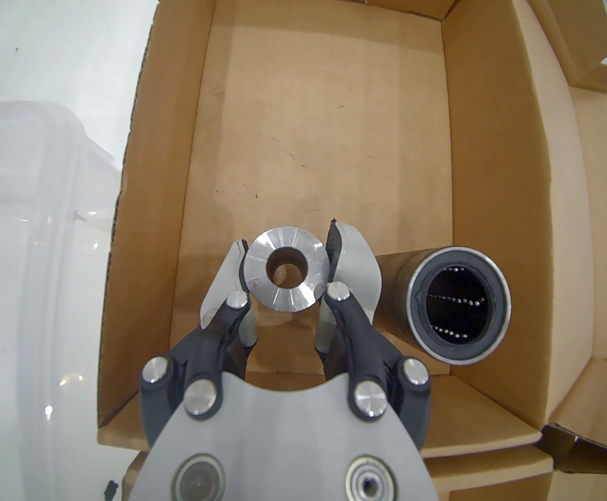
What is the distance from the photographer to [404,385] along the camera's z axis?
65mm

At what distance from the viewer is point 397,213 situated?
0.556 feet

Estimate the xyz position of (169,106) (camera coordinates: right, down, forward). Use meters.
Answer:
(-0.074, -0.080, 0.128)

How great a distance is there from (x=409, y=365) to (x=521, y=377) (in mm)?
107

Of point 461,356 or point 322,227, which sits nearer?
point 461,356

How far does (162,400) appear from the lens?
0.062 metres

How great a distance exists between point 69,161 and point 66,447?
0.695ft

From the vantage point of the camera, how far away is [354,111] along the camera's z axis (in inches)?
6.88

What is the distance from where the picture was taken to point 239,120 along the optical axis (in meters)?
0.169

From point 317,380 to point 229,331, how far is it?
0.104 m

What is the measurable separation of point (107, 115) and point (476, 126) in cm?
27.8

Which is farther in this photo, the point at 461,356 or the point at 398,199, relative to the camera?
the point at 398,199

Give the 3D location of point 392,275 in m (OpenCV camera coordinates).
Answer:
(0.048, 0.017, 0.111)

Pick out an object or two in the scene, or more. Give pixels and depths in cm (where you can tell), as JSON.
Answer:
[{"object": "cardboard box", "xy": [312, 118], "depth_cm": 17.2}, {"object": "metal ring", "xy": [304, 292]}]

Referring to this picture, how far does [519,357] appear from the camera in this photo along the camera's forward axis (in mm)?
116

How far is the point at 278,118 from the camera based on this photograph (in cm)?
17.1

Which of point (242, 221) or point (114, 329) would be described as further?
point (242, 221)

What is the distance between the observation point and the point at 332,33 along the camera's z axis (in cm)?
18.0
